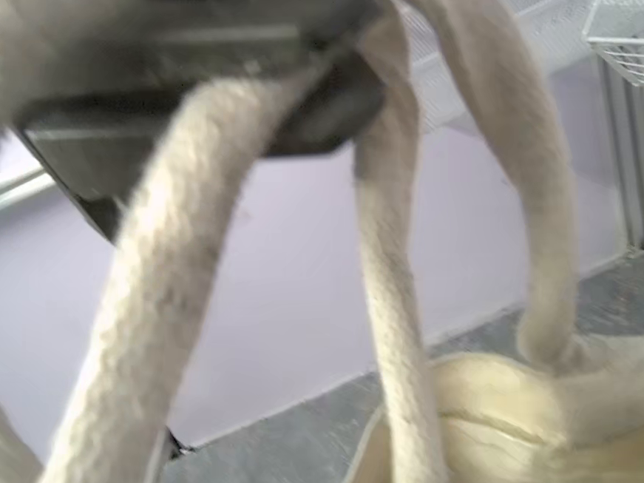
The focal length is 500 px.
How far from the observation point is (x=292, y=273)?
65.4 centimetres

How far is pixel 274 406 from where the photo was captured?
0.72 m

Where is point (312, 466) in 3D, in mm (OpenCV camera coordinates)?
(-11, 242, 565)

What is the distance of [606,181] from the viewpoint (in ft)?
2.21

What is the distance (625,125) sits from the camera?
0.63 meters

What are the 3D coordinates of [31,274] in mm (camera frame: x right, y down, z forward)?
(-365, 40, 619)

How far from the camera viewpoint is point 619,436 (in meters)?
0.17

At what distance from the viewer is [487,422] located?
0.20 metres

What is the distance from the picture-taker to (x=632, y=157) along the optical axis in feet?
2.11

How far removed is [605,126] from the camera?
648mm

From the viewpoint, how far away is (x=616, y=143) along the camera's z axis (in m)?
0.65
